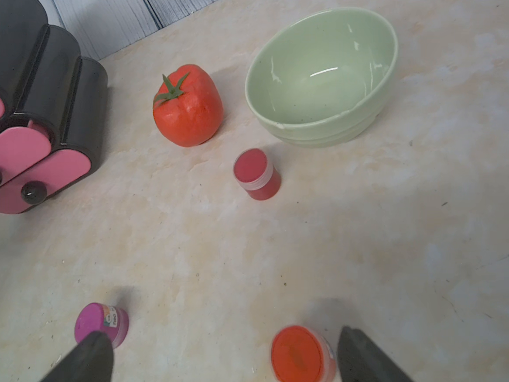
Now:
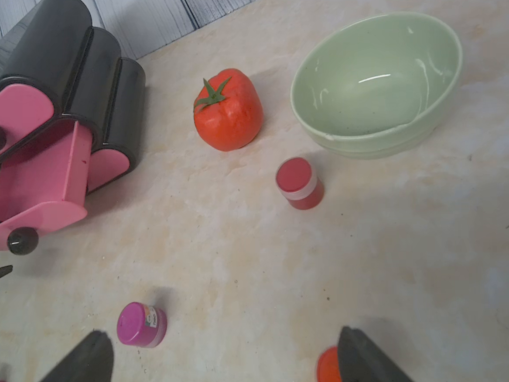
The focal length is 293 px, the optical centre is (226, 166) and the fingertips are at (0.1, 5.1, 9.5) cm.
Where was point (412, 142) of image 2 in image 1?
[357, 128]
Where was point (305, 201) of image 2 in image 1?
[262, 190]
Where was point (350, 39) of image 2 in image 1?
[300, 34]
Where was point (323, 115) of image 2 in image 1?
[278, 107]
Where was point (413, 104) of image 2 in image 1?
[358, 94]
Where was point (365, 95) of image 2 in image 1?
[317, 88]
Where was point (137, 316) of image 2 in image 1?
[96, 317]
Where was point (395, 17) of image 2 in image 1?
[338, 12]
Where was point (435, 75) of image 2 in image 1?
[377, 67]
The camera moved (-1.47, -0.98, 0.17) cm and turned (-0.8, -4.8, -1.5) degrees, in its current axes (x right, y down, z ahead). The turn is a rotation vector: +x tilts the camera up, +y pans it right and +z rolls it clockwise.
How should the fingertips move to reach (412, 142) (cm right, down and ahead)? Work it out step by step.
Same point in image 1: (357, 128)
Lens distortion: small
With the camera's turn undone = (357, 128) rotated by (0.8, 4.8, 1.5) degrees = (389, 126)
Disparity in x = 389 - 412 = -23 px
Pixels from centre = 389 - 226 = 163 px
Depth = (focal length · move right - pixels from centre · move ahead) / disparity = (293 · (-1.47) - 163 · 0.17) / (-23) = (-430.71 - 27.71) / (-23) = -458.42 / (-23) = 19.9 cm
Right of the camera = (x - centre x) · depth / focal length = (412 - 226) · 19.9 / 293 = 12.6 cm
Down from the camera = (y - centre y) · depth / focal length = (142 - 166) · 19.9 / 293 = -1.6 cm
From the fingertips = (right, down, depth) - fingertips = (12.6, -1.6, 19.9) - (0.1, 5.1, 9.5) = (12.5, -6.7, 10.4) cm
Between the fingers? no
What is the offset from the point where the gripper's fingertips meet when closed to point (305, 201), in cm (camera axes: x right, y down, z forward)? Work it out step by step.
Same point in image 1: (262, 190)
Lens distortion: small
With the camera's turn undone = (262, 190) rotated by (0.8, 4.8, 1.5) degrees = (287, 187)
Disparity in x = 287 - 305 = -18 px
Pixels from centre = 287 - 226 = 61 px
Depth = (focal length · move right - pixels from centre · move ahead) / disparity = (293 · (-1.47) - 61 · 0.17) / (-18) = (-430.71 - 10.37) / (-18) = -441.08 / (-18) = 24.5 cm
Right of the camera ≈ 6.6 cm
Down from the camera ≈ 2.7 cm
From the fingertips = (right, down, depth) - fingertips = (6.6, 2.7, 24.5) - (0.1, 5.1, 9.5) = (6.5, -2.4, 15.0) cm
Between the fingers? no
